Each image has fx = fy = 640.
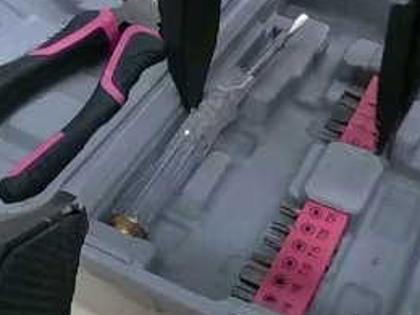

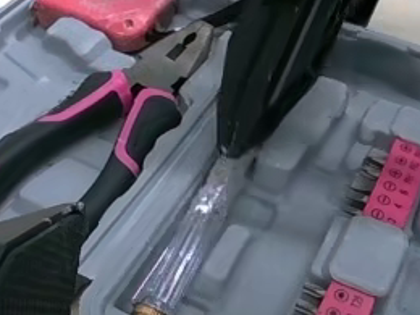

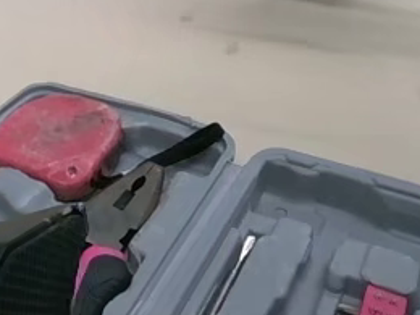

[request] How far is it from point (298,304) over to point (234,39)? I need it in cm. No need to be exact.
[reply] 23 cm
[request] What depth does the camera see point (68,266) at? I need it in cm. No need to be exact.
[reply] 9 cm
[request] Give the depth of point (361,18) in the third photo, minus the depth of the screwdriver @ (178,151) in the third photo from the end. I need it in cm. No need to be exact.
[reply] 20 cm
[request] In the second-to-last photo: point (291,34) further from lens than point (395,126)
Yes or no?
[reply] no
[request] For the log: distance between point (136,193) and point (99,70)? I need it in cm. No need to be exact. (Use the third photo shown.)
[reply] 14 cm
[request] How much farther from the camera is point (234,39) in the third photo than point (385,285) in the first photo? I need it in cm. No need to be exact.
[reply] 21 cm
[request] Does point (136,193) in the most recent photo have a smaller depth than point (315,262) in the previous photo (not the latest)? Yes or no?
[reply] no
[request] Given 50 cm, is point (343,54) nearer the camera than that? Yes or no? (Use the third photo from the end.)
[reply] yes
